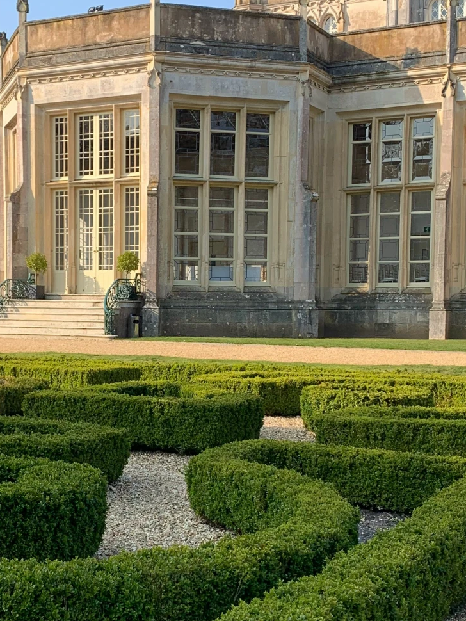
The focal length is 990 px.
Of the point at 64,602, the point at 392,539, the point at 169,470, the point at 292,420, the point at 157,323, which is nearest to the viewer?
the point at 64,602

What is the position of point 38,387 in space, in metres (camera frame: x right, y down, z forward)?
(-2.32, 0.91, 11.61)

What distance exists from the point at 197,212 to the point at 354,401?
552 inches

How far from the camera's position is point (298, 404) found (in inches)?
498

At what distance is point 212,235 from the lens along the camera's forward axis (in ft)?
79.2

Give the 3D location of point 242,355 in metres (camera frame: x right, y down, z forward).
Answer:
(0.16, 0.80, 17.39)

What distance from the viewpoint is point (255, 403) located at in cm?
1042

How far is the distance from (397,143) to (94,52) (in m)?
7.80

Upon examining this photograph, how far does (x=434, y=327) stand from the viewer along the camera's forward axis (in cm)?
2393

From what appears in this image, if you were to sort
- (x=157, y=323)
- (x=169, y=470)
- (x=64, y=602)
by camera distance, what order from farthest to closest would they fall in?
(x=157, y=323) > (x=169, y=470) > (x=64, y=602)

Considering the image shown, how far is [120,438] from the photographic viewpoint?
27.3 ft

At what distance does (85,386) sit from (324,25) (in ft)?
109

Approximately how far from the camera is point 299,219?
23.8 metres

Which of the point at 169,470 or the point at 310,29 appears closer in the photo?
the point at 169,470

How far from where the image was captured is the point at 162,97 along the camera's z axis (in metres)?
23.1

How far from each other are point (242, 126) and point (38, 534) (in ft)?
63.0

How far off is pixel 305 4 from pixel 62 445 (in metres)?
18.5

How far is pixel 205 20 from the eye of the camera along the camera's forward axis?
23417mm

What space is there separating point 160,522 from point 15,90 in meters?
20.1

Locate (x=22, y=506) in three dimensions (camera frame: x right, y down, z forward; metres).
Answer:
(-1.22, 1.14, 5.61)

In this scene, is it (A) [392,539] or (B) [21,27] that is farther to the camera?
(B) [21,27]

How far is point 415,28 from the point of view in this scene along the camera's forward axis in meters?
24.8

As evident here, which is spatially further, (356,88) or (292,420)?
(356,88)
